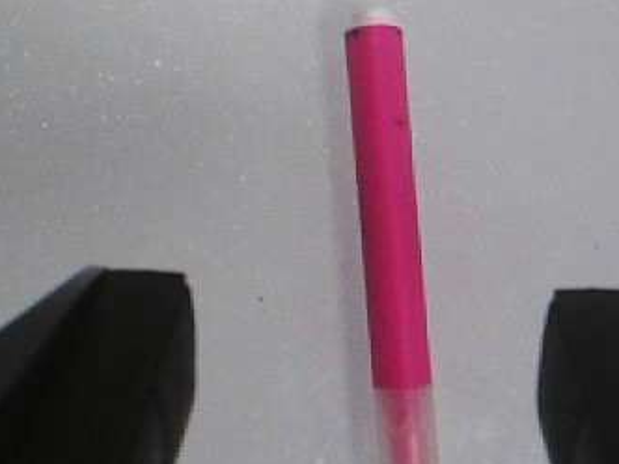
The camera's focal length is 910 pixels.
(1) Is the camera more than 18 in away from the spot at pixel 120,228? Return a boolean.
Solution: False
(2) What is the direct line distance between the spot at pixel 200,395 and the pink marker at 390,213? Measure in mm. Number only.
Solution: 68
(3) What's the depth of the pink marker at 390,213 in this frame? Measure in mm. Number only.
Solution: 233
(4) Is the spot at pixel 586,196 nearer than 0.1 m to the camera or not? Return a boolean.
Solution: False
